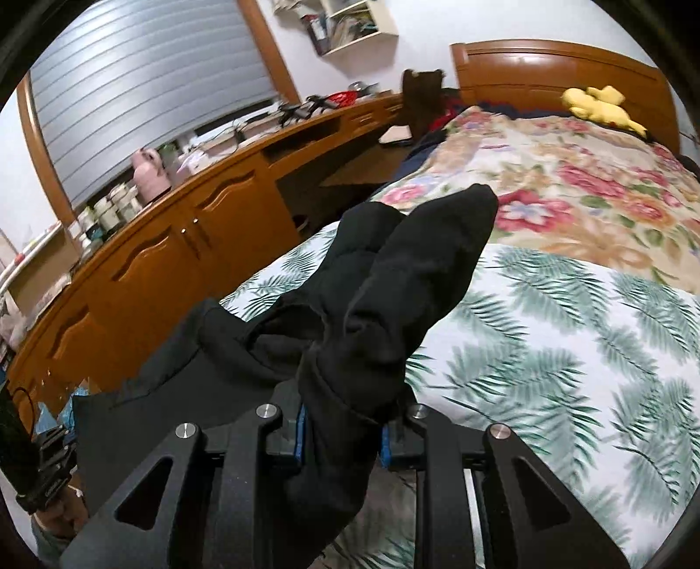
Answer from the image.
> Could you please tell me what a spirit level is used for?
A spirit level is used to check whether a surface is perfectly horizontal or vertical.
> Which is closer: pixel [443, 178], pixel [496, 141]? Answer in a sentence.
I'd say pixel [443, 178].
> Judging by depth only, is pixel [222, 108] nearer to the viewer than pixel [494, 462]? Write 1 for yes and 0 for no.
0
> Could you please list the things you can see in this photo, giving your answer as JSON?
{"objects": ["black gripper", "black fabric", "bed with a wooden headboard", "floral bedding", "white sheet with green leaf print", "yellow plush toy", "wooden cabinets", "pink jug", "grey window blind", "wall shelf"]}
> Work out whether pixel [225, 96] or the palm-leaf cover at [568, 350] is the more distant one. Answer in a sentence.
I'd go with pixel [225, 96].
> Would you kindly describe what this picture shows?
A black gripper holds up dark fabric in a bedroom, with a bed, patterned bedding and a long row of wooden cabinets under a window blind.
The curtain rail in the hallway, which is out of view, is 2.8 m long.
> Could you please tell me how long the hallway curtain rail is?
2.8 m
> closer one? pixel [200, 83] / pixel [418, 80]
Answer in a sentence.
It's pixel [418, 80].
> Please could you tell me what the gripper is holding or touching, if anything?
The gripper is holding a piece of black fabric, which looks like a garment.
